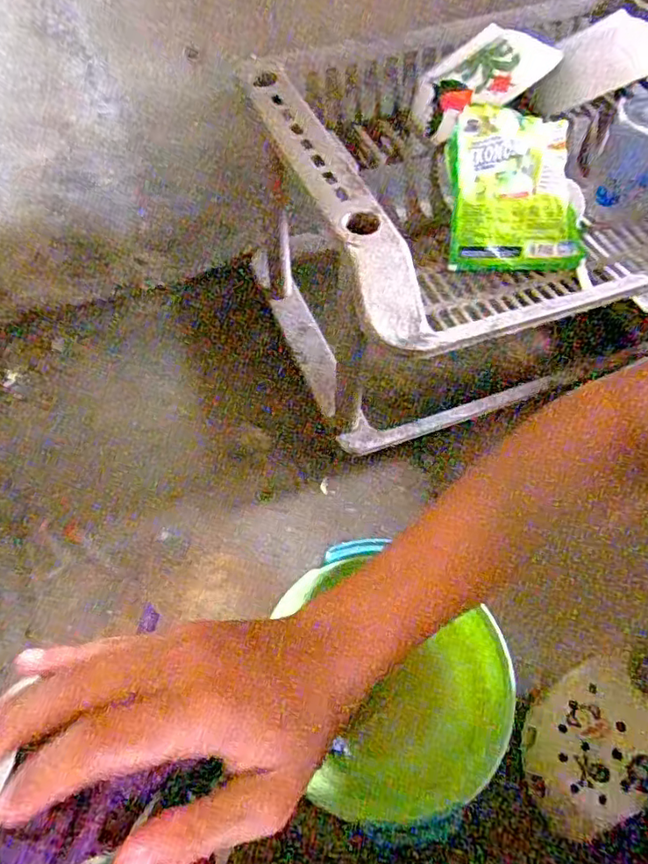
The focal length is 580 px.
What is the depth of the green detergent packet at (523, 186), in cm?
51.6
